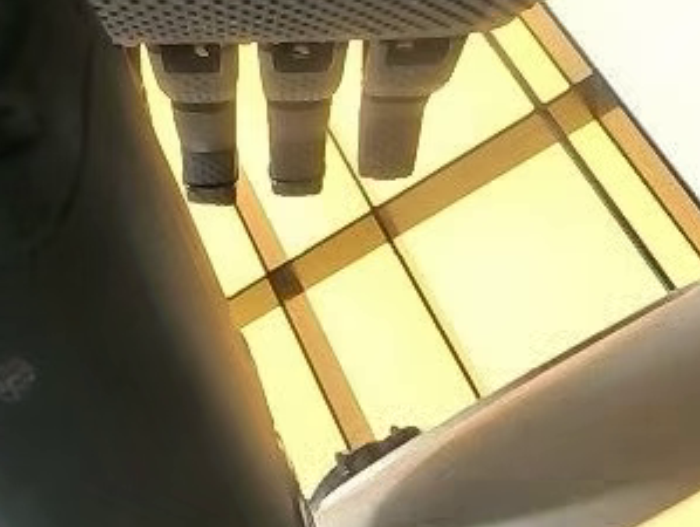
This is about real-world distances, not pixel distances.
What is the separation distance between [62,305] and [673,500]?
0.475 feet

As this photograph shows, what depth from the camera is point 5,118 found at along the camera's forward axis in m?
0.045

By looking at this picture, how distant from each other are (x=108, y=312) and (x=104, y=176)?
0.035 feet

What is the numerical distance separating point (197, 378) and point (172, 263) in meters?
0.010

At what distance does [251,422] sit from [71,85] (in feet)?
0.115

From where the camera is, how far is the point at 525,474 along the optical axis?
0.169 m

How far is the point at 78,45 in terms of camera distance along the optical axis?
0.165 feet

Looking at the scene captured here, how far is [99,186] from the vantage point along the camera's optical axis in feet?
0.169

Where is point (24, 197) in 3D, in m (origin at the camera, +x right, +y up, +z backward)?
(-0.023, 0.005, -0.048)

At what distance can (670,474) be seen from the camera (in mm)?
158

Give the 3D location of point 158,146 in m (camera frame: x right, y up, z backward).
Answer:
(-0.016, 0.010, -0.059)

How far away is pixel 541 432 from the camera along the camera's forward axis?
17.3cm

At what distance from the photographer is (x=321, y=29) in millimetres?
90

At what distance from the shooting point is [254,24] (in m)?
0.087

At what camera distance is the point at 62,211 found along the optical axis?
49mm

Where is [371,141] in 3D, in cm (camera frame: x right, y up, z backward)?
(0.4, 2.6, -16.0)

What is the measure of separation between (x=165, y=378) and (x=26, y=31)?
0.094 feet
